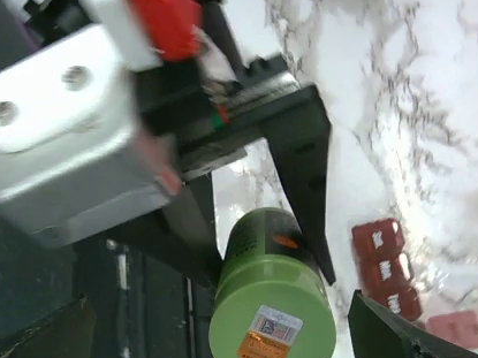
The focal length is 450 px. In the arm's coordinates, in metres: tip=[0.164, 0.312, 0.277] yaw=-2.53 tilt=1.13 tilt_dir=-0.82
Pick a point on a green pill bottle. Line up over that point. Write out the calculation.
Green pill bottle: at (273, 328)
Going straight down, the gripper lands at: (241, 314)
Gap right in the picture ~ 0.011 m
Gap up in the picture ~ -0.005 m
Picture right, in the arm's axes = (cos(yaw), sin(yaw)) = (cos(-2.53), sin(-2.53)) = (-0.819, -0.574)
Picture up, in the arm's axes = (-sin(yaw), cos(yaw)) = (0.574, -0.819)
Move = gap right * picture right + gap up * picture up = 0.011 * (-0.819, -0.574) + (-0.005) * (0.574, -0.819) = (-0.012, -0.002) m
Target = tip + move = (0.164, 0.312) + (-0.012, -0.002) = (0.152, 0.310) m
Length of the move = sqrt((-0.012)**2 + (-0.002)**2) = 0.012 m
Lined up before moving (within 0.02 m)? 0.012 < 0.02, so yes
